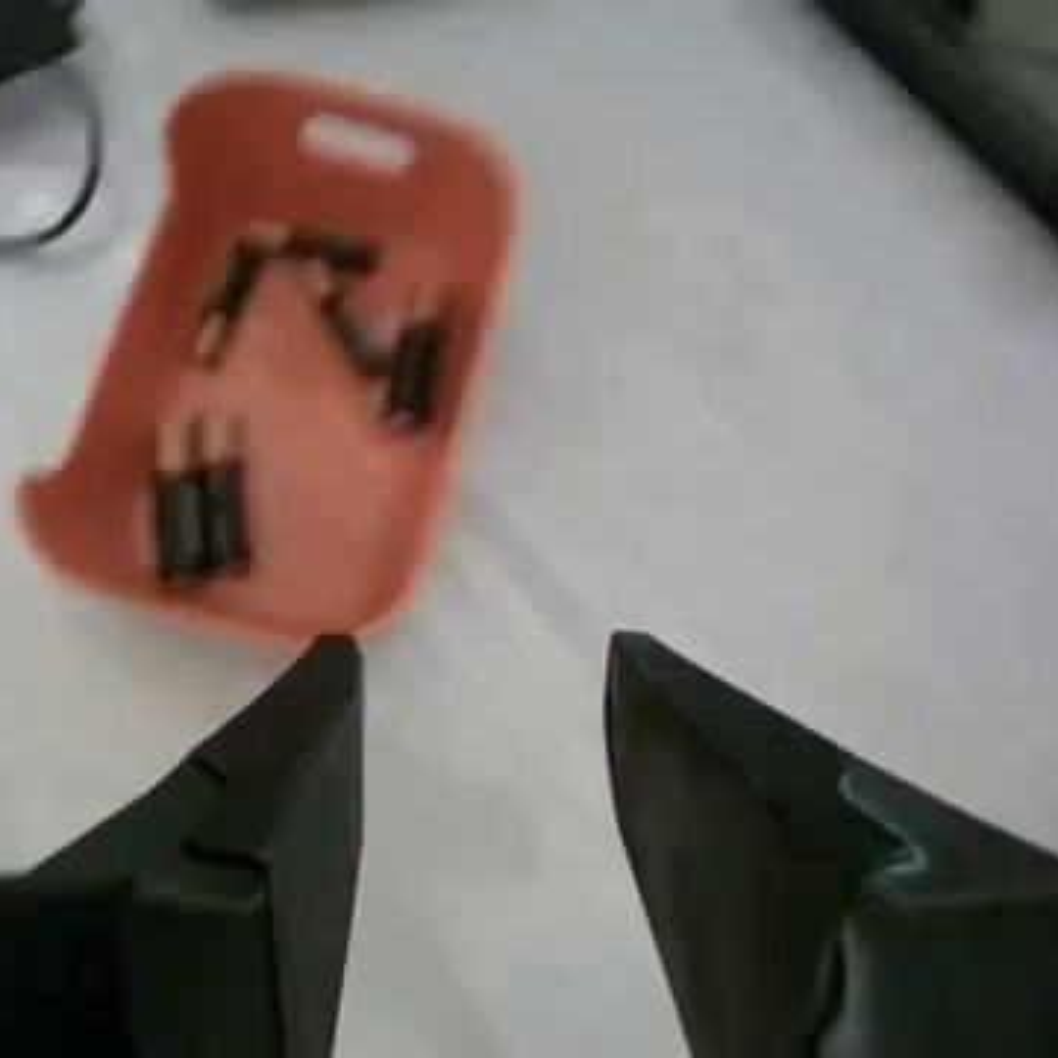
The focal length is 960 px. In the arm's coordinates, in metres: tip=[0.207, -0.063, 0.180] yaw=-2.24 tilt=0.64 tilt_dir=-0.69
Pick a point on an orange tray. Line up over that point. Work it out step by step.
Orange tray: pixel (283, 351)
Where the gripper would land: (441, 762)
Gap right in the image ≈ -0.051 m
Gap up in the image ≈ 0.128 m
Image right, in the arm's axes = (cos(yaw), sin(yaw)) = (cos(-2.24), sin(-2.24)) = (-0.620, -0.784)
Image up, in the arm's axes = (-sin(yaw), cos(yaw)) = (0.784, -0.620)
Move = gap right × image right + gap up × image up = -0.051 × (-0.620, -0.784) + 0.128 × (0.784, -0.620) = (0.132, -0.039) m
New position = tip + move = (0.207, -0.063) + (0.132, -0.039) = (0.339, -0.102) m
Distance to move = √(0.132² + (-0.039)²) = 0.138 m
Lined up before the move (within 0.02 m)? 0.138 ≥ 0.02, so no
